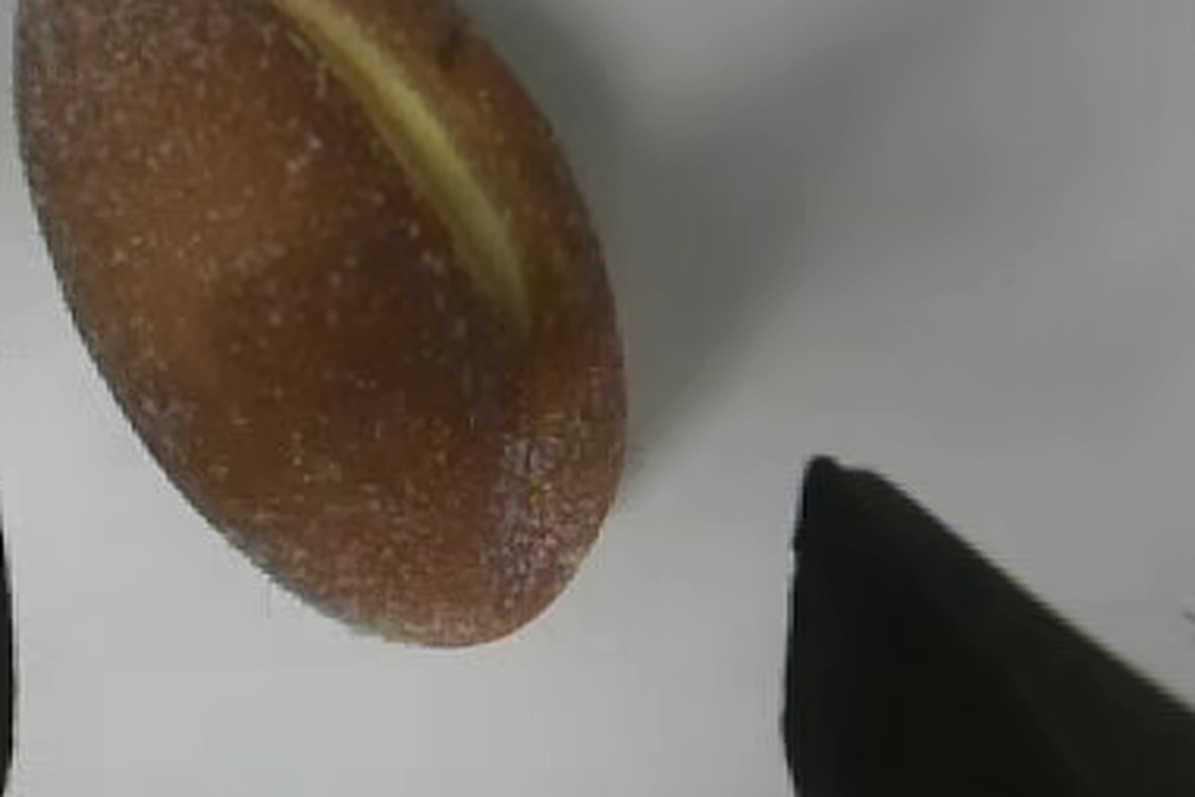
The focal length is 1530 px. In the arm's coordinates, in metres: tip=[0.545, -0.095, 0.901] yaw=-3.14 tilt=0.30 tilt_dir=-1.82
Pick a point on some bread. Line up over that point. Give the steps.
Bread: pixel (293, 252)
Where the gripper would land: (353, 422)
Error right in the picture ≈ -0.006 m
Error up in the picture ≈ 0.020 m
Picture right, in the arm's axes = (cos(yaw), sin(yaw)) = (cos(-3.14), sin(-3.14)) = (-1.000, -0.002)
Picture up, in the arm's axes = (-sin(yaw), cos(yaw)) = (0.002, -1.000)
Move = error right * picture right + error up * picture up = -0.006 * (-1.000, -0.002) + 0.020 * (0.002, -1.000) = (0.006, -0.020) m
Target = tip + move = (0.545, -0.095) + (0.006, -0.020) = (0.551, -0.115) m
Length of the move = sqrt(0.006^2 + (-0.020)^2) = 0.021 m
Lined up before the move (within 0.02 m)? 0.021 >= 0.02, so no
